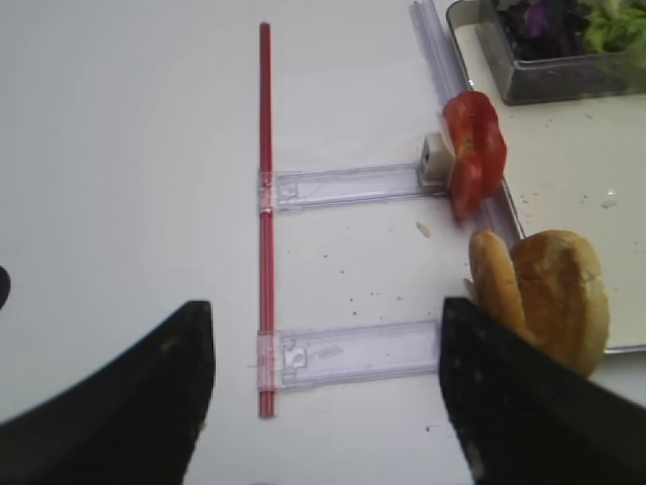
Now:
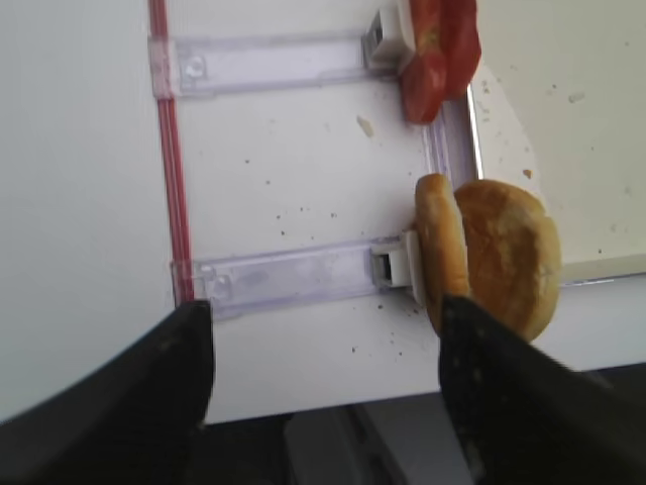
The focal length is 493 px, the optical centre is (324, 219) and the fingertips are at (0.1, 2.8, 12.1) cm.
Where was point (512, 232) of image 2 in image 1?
[555, 262]
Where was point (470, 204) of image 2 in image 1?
[520, 259]
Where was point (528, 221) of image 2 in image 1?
[565, 244]
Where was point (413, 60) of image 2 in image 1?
[455, 165]
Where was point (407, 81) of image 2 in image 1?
[454, 188]
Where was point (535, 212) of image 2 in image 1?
[570, 237]
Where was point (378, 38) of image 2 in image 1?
[427, 157]
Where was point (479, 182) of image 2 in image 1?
[523, 240]
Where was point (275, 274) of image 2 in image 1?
[348, 347]
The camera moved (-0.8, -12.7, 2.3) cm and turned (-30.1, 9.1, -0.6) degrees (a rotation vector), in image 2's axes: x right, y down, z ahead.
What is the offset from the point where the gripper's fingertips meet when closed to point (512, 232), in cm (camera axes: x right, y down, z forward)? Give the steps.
Same point in image 1: (555, 262)
Lens distortion: small
With the camera's turn undone = (555, 262) rotated by (30.1, -9.1, 0.6) degrees = (482, -4)
Parallax in y = -4 - 232 = -236 px
Pixels from centre = -4 - 219 = -223 px
Depth = (focal length * move down - pixels from centre * move ahead) / parallax = (493 * (-12.7) - (-223) * 2.3) / (-236) = (-6261.1 - (-512.9)) / (-236) = -5748.2 / (-236) = 24.4 cm
Right of the camera = (x - centre x) * depth / focal length = (512 - 324) * 24.4 / 493 = 9.3 cm
Down from the camera = (y - centre y) * depth / focal length = (232 - 219) * 24.4 / 493 = 0.6 cm
Offset = (right, down, depth) - fingertips = (9.3, 0.6, 24.4) - (0.1, 2.8, 12.1) = (9.2, -2.2, 12.3) cm
Between the fingers? no
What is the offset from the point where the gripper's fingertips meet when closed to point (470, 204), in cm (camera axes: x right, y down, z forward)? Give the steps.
Same point in image 1: (520, 259)
Lens distortion: small
With the camera's turn undone = (520, 259) rotated by (30.1, -9.1, 0.6) degrees = (448, -9)
Parallax in y = -9 - 204 = -213 px
Pixels from centre = -9 - 219 = -228 px
Depth = (focal length * move down - pixels from centre * move ahead) / parallax = (493 * (-12.7) - (-228) * 2.3) / (-213) = (-6261.1 - (-524.4)) / (-213) = -5736.7 / (-213) = 26.9 cm
Right of the camera = (x - centre x) * depth / focal length = (470 - 324) * 26.9 / 493 = 8.0 cm
Down from the camera = (y - centre y) * depth / focal length = (204 - 219) * 26.9 / 493 = -0.8 cm
Offset = (right, down, depth) - fingertips = (8.0, -0.8, 26.9) - (0.1, 2.8, 12.1) = (7.9, -3.6, 14.8) cm
Between the fingers? no
